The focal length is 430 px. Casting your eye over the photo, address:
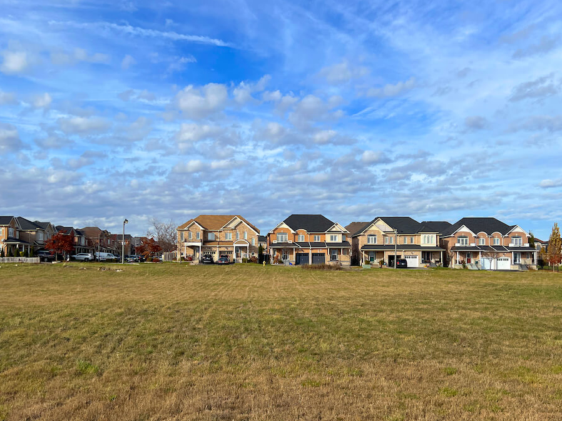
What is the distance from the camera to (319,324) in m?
15.9

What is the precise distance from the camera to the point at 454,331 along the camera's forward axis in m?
14.9

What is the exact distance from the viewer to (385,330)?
14.9 meters

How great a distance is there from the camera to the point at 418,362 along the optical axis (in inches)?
429

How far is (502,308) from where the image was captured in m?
20.7

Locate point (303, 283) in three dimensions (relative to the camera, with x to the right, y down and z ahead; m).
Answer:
(1.84, 6.08, 35.56)

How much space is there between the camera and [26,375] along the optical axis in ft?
32.0

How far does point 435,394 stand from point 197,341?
7.43 m

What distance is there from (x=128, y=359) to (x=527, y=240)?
81104 millimetres

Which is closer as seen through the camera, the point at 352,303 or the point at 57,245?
the point at 352,303

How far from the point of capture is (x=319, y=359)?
1122cm

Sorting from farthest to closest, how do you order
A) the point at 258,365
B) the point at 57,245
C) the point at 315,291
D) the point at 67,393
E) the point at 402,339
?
the point at 57,245 > the point at 315,291 > the point at 402,339 > the point at 258,365 > the point at 67,393

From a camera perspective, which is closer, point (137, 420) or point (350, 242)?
point (137, 420)

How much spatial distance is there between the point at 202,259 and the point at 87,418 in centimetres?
6327

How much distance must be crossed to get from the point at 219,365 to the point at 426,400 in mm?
5120

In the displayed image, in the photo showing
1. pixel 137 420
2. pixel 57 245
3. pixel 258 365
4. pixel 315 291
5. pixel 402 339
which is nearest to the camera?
pixel 137 420

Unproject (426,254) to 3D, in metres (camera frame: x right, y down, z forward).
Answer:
(25.45, 7.72, 75.05)

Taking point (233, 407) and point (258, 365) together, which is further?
point (258, 365)

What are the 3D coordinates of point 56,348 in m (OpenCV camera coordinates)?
(-6.34, 3.91, 12.16)

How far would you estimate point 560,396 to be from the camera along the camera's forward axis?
7.99 m

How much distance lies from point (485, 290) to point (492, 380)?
2291 centimetres

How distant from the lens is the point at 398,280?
1557 inches

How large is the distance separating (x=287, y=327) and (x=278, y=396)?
719 centimetres
